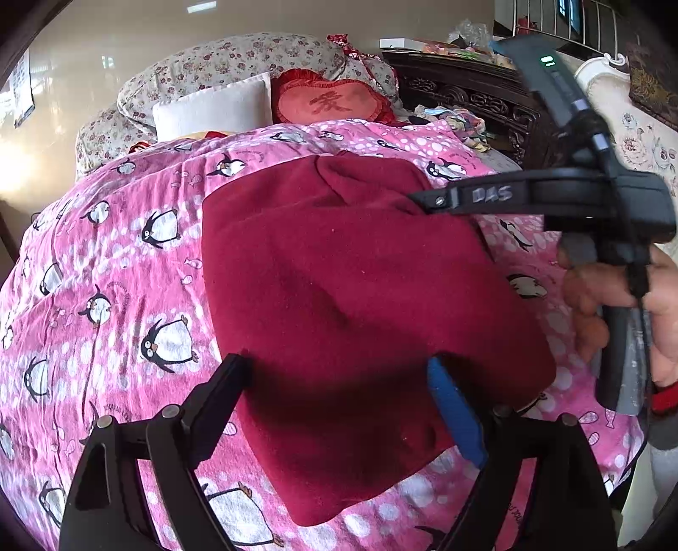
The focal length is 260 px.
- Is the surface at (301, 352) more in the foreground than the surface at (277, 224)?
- yes
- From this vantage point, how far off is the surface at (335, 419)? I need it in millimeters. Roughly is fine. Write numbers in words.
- one hundred five millimetres
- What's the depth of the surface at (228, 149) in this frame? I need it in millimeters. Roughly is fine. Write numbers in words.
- three hundred ten millimetres
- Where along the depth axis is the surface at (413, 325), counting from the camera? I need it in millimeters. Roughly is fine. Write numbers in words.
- one hundred twenty-two millimetres
